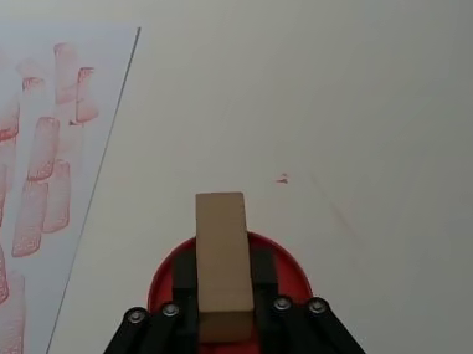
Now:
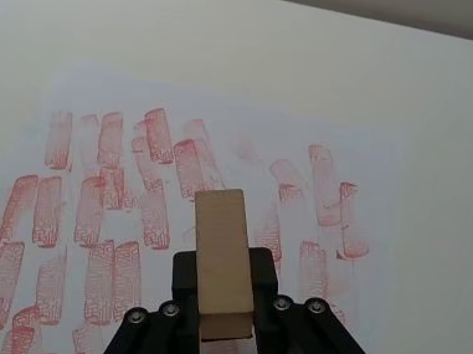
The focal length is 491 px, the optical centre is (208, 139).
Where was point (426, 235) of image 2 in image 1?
[151, 94]
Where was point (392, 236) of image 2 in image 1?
[121, 100]
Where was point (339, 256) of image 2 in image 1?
[71, 123]
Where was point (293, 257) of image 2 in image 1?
[29, 131]
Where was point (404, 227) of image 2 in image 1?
[132, 92]
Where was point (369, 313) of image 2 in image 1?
[93, 160]
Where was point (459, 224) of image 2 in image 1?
[181, 81]
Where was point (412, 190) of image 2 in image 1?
[143, 63]
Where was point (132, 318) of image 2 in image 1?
on the gripper
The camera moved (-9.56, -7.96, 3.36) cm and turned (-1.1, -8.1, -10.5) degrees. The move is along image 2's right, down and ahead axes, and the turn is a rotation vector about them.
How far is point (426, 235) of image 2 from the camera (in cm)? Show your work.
Same point in image 1: (151, 94)
Lens distortion: small
With the camera's turn undone = (151, 94) rotated by (1.1, 8.1, 10.5) degrees = (230, 81)
Parallax in x = 230 − 426 = -196 px
Pixels from centre = 230 − 208 = 22 px
Depth = (focal length × move right − pixels from centre × move ahead) ÷ parallax = (491 × (-9.56) − 22 × 3.36) ÷ (-196) = (-4693.96 − 73.92) ÷ (-196) = -4767.88 ÷ (-196) = 24.3 cm
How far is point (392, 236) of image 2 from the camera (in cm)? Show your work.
Same point in image 1: (121, 100)
Lens distortion: small
With the camera's turn undone = (121, 100) rotated by (1.1, 8.1, 10.5) degrees = (200, 82)
Parallax in x = 200 − 392 = -192 px
Pixels from centre = 200 − 208 = -8 px
Depth = (focal length × move right − pixels from centre × move ahead) ÷ parallax = (491 × (-9.56) − (-8) × 3.36) ÷ (-192) = (-4693.96 − (-26.88)) ÷ (-192) = -4667.08 ÷ (-192) = 24.3 cm
